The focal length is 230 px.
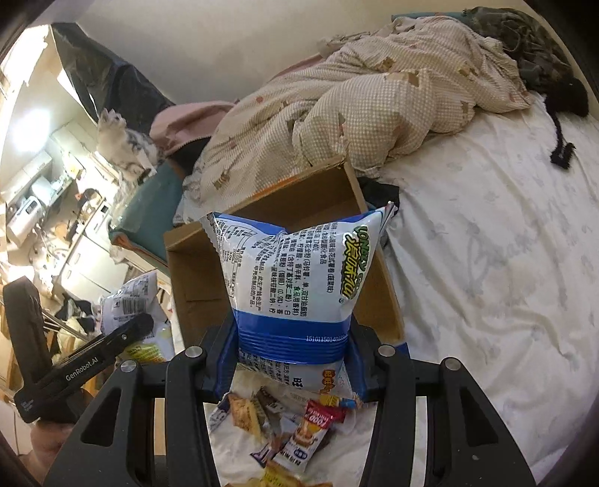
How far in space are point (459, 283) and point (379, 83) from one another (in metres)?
0.355

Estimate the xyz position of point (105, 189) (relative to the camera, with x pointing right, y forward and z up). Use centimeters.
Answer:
(-243.3, 224.6, 78.7)

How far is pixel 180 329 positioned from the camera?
0.288 metres

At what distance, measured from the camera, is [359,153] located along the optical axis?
37.6 cm

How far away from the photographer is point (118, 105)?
0.709m

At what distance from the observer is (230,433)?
26.2 centimetres

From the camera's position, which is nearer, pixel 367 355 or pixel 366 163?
pixel 367 355

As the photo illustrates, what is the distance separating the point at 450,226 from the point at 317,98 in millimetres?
435

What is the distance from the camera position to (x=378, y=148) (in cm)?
36.1

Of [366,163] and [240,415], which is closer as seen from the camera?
[240,415]

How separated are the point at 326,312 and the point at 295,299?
0.012m

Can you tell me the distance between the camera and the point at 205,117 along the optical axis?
916 millimetres

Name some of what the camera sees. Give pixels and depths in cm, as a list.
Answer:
- red-edged bag [130, 303]: 17.6 cm
- blue-and-white snack bag [295, 277]: 8.2 cm

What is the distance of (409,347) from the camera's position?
0.225 metres

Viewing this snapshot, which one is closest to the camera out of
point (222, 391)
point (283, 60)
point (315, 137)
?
point (222, 391)

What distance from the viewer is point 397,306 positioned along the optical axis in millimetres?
181

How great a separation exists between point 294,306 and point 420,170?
38.3 cm

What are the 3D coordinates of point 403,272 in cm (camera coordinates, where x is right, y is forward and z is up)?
(15.0, 27.8, -3.0)
